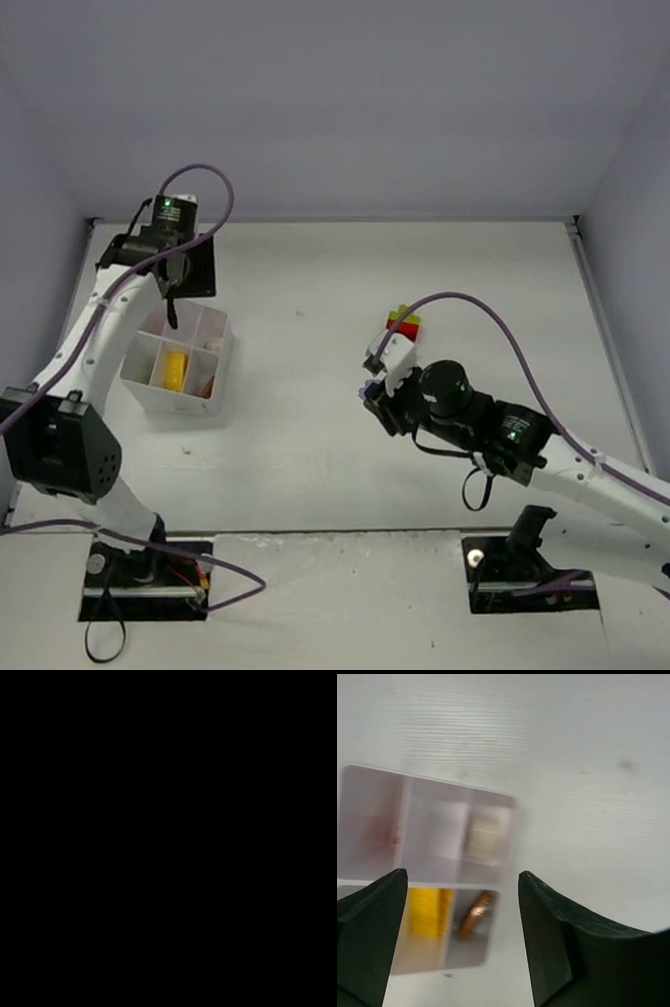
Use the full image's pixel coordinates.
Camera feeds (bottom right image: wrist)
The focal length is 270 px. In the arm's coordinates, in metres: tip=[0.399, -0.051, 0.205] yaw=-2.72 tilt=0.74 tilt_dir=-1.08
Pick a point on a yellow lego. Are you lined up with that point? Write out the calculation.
Yellow lego: pixel (426, 910)
Where the gripper would land, going straight down: (475, 838)
Offset right in the image ≈ -0.055 m
Offset up in the image ≈ -0.081 m
Image right, in the arm's axes = (cos(yaw), sin(yaw)) = (cos(-2.72), sin(-2.72)) = (-0.912, -0.409)
Image up, in the arm's axes = (-sin(yaw), cos(yaw)) = (0.409, -0.912)
Move = offset right × image right + offset up × image up = -0.055 × (-0.912, -0.409) + (-0.081) × (0.409, -0.912) = (0.017, 0.096) m
Target = tip + move = (0.399, -0.051) + (0.017, 0.096) = (0.416, 0.045) m
Distance to move = √(0.017² + 0.096²) = 0.097 m
Lined up (within 0.02 m)? 0.097 ≥ 0.02, so no
